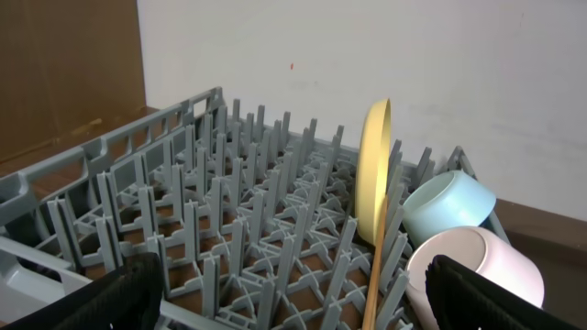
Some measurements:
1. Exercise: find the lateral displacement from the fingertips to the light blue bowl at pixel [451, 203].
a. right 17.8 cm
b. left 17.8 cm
a
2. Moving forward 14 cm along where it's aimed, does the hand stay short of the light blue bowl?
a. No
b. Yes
b
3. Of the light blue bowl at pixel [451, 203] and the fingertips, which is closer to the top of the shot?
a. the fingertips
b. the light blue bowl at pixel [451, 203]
b
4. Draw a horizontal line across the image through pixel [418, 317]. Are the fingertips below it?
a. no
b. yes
a
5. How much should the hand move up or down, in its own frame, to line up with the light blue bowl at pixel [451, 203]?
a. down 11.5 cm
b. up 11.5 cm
a
